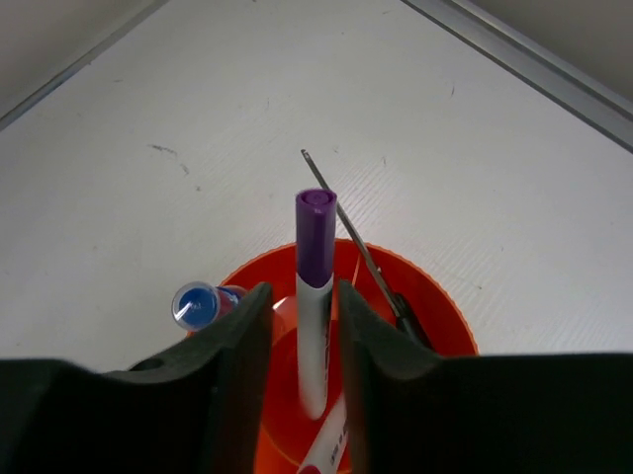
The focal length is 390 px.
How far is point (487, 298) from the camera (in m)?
0.290
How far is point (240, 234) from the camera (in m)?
0.309
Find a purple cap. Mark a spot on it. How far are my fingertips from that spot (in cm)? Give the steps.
Where the fingertips would meet: at (304, 290), depth ≈ 14.9 cm
Purple cap: at (315, 204), depth ≈ 10.8 cm
Forward = object depth − fingertip depth = 10.8 − 14.9 = -4.1 cm
Right of the fingertips ≈ 0.4 cm
Down from the fingertips ≈ -2.9 cm
Straight-line distance = √(forward² + right² + down²) = √((-4.1)² + 0.4² + (-2.9)²) = 5.0 cm
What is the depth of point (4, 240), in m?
0.313
